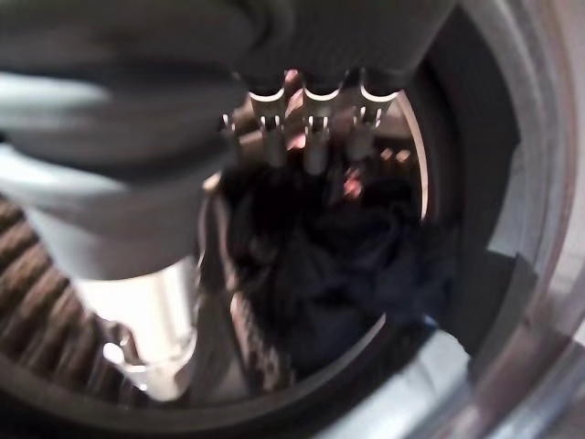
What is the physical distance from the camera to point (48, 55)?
4.3 centimetres

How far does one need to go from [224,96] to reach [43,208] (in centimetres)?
4.5

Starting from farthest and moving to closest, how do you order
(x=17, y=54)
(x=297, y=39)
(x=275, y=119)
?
1. (x=275, y=119)
2. (x=297, y=39)
3. (x=17, y=54)

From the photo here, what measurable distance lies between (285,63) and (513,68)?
153 millimetres

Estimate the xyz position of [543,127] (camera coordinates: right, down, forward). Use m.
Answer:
(0.149, -0.060, 0.162)

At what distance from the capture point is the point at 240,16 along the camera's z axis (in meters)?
0.051

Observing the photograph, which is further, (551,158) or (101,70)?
(551,158)

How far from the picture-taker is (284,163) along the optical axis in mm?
236

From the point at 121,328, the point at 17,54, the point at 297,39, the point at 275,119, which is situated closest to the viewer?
the point at 17,54

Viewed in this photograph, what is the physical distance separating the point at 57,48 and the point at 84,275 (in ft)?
0.186

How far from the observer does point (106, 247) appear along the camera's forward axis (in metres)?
0.072

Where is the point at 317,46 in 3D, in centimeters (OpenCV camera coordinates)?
(0.9, -4.2, 6.5)

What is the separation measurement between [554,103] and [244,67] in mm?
181

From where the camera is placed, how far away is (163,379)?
0.113 m

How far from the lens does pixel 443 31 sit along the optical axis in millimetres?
160

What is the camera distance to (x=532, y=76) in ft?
0.491

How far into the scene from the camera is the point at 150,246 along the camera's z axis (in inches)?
3.00

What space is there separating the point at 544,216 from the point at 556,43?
3.91 inches

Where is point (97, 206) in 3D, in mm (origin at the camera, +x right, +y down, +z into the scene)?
(-38, -6, 60)

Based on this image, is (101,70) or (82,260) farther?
(82,260)

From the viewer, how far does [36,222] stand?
0.068 meters

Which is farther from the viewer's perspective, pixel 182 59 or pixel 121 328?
pixel 121 328
